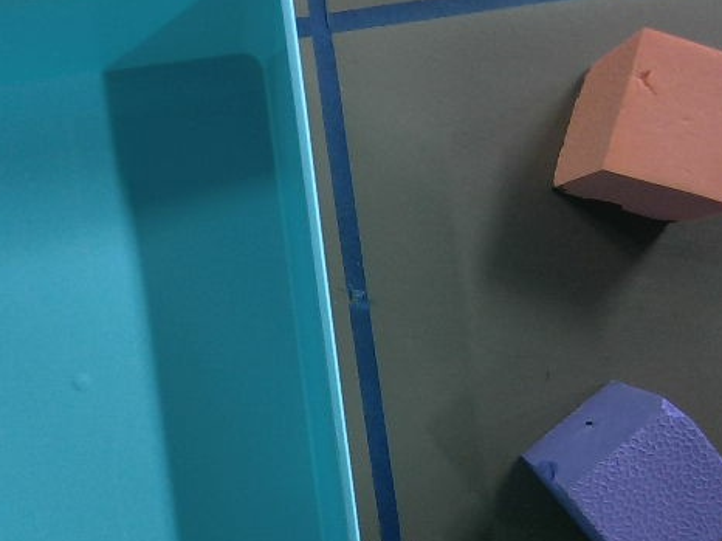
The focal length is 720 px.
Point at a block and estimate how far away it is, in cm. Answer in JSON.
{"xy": [629, 465], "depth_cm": 30.7}
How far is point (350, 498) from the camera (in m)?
0.259
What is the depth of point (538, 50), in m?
0.353
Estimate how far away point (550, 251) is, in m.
0.358
